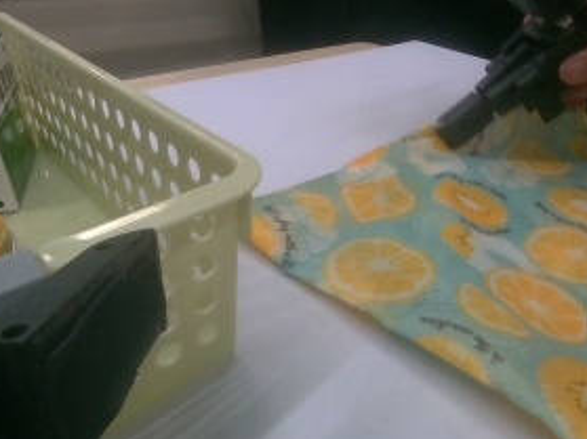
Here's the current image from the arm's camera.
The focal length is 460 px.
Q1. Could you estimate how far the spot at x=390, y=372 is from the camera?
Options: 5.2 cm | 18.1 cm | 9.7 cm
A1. 18.1 cm

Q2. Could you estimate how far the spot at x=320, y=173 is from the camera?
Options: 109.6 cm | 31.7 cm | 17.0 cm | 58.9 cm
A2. 31.7 cm

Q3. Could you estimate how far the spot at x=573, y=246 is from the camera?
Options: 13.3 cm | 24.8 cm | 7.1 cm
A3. 24.8 cm

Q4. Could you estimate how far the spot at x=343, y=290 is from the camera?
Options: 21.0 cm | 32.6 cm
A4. 21.0 cm

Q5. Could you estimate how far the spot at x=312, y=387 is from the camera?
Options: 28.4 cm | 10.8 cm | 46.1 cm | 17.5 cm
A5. 17.5 cm

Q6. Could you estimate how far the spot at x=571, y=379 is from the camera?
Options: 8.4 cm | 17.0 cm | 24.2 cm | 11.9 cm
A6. 17.0 cm

